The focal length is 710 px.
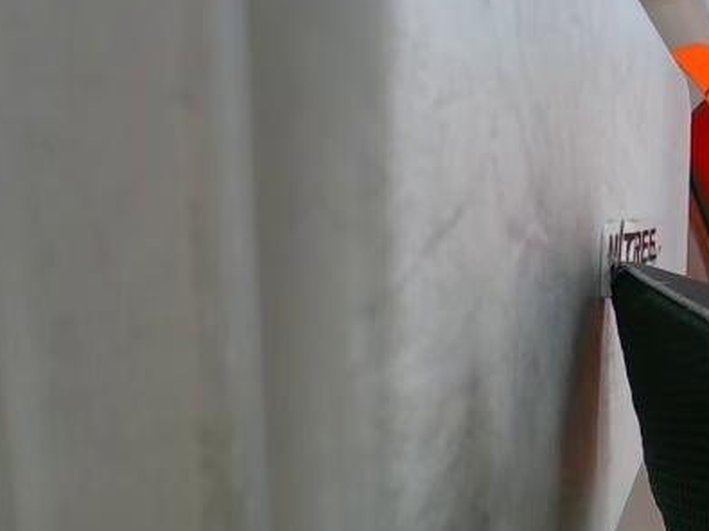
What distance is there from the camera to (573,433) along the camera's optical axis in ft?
0.30

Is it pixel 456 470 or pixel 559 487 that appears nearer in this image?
pixel 456 470

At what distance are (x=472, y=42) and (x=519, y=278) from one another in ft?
0.08

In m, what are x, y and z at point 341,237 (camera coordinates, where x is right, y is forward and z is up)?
(-0.001, 0.052, 0.002)

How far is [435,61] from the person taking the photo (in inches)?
2.29

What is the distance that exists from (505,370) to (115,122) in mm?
40

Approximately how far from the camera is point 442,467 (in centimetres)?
6.0

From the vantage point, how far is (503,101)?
6.6 cm

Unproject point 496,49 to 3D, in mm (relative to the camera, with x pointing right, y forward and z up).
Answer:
(13, 65, 20)

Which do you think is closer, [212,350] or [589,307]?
[212,350]

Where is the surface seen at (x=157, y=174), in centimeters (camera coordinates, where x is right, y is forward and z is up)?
(-1.4, 5.0, 0.6)

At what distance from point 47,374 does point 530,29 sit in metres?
0.06

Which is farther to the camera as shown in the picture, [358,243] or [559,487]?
[559,487]

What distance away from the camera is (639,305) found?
0.09m

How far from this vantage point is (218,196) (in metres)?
0.05

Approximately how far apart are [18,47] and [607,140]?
0.271ft

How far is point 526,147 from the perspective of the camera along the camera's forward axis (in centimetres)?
7.1

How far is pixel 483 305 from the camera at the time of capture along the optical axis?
63 millimetres

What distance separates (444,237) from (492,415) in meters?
0.02

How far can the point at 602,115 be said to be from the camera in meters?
0.10
